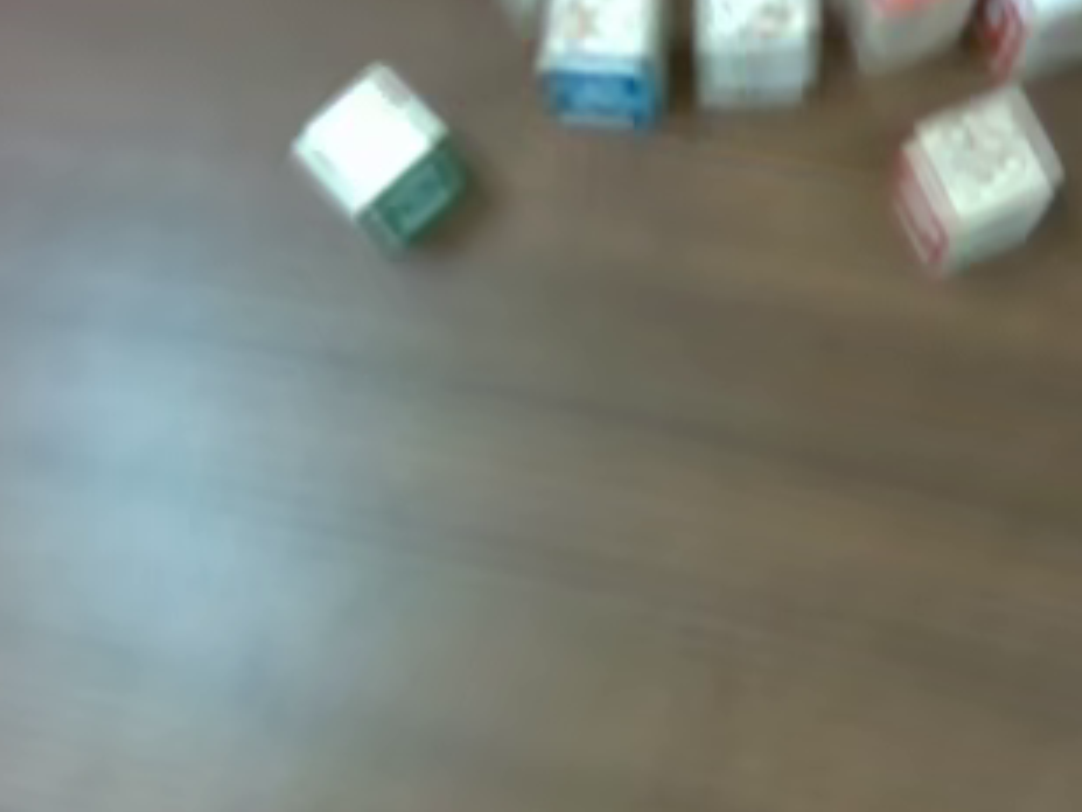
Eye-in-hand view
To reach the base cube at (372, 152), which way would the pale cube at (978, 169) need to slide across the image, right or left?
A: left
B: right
A
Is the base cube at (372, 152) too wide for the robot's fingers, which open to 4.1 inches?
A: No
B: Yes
A
